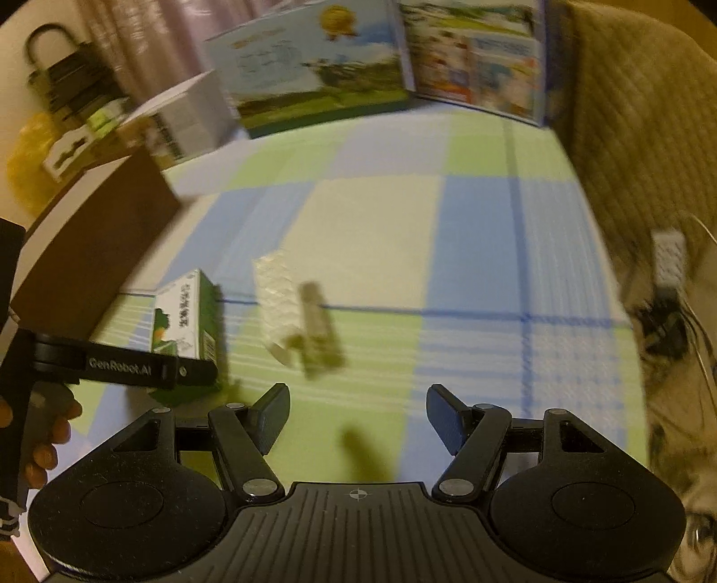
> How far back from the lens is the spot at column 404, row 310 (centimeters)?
Roughly 24.2 cm from the viewpoint.
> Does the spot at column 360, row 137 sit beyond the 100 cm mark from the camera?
Nope.
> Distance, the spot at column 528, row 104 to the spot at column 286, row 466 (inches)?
The distance is about 18.4 in.
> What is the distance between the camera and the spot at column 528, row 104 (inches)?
13.0 in or so.
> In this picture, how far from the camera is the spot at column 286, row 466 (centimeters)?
Close to 19.4 cm.
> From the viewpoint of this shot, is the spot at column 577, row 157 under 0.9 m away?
Yep.
